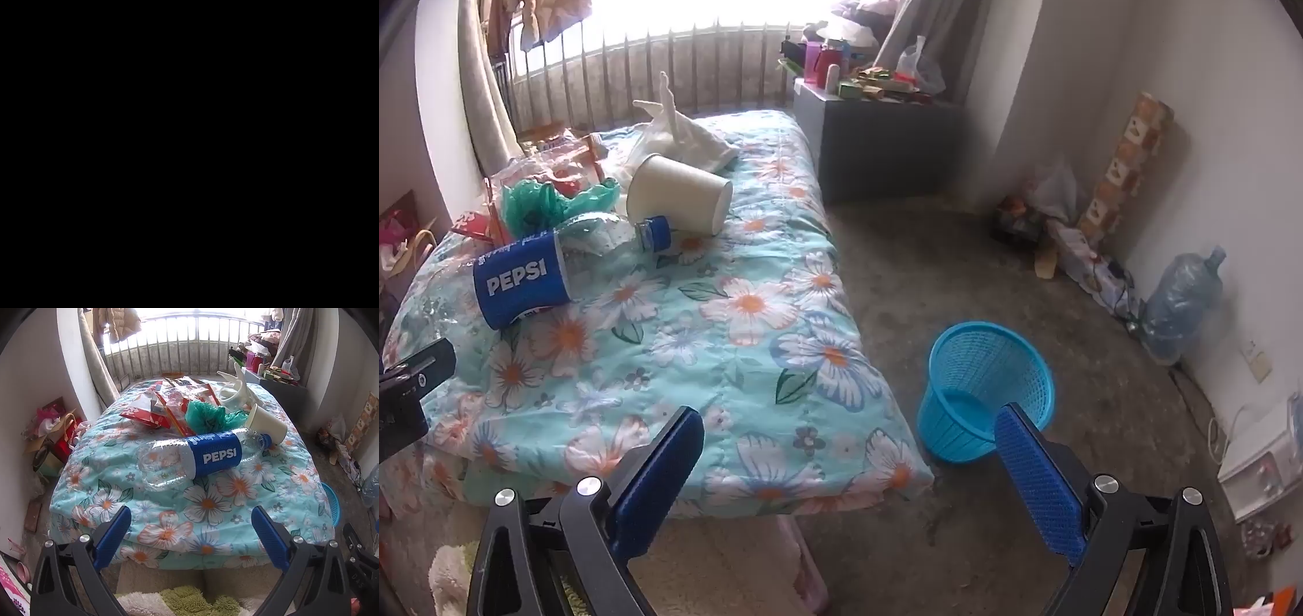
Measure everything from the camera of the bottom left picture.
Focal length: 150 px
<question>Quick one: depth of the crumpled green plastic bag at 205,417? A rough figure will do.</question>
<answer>9 inches.</answer>
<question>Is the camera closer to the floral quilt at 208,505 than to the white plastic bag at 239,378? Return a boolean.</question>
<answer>True</answer>
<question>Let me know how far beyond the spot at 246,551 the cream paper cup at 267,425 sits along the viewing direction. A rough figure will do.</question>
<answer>4 inches.</answer>
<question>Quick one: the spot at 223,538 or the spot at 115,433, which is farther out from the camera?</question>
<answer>The spot at 115,433.</answer>
